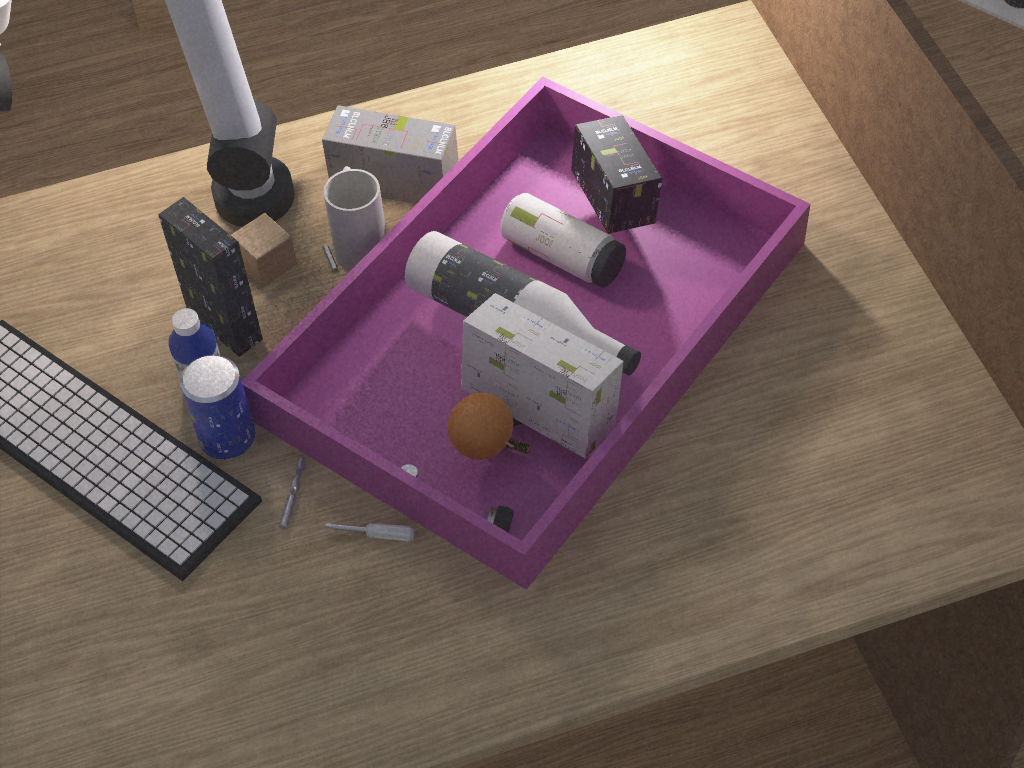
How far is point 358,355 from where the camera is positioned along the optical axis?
2068mm

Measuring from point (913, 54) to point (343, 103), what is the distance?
1800 mm

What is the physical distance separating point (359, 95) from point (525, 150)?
1392 mm

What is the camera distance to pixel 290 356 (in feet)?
6.57

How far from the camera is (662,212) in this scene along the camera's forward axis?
2185mm

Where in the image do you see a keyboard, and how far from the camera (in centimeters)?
(114, 459), 197.8 centimeters

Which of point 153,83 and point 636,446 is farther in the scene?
point 153,83

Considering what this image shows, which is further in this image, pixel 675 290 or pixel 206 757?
pixel 675 290

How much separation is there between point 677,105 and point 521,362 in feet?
1.87

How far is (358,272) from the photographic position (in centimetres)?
205.1

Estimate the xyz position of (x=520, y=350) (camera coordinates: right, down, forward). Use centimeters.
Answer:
(0.9, -3.7, 189.6)

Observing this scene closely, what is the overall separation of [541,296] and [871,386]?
40.6 cm

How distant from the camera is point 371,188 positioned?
2.11 meters

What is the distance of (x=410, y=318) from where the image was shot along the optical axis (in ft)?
6.88

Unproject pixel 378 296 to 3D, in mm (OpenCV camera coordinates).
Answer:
(-165, -108, 2116)

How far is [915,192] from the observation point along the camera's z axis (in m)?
2.07

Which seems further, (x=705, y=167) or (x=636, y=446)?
(x=705, y=167)

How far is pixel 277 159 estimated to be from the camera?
2223 millimetres

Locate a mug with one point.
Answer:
(354,215)
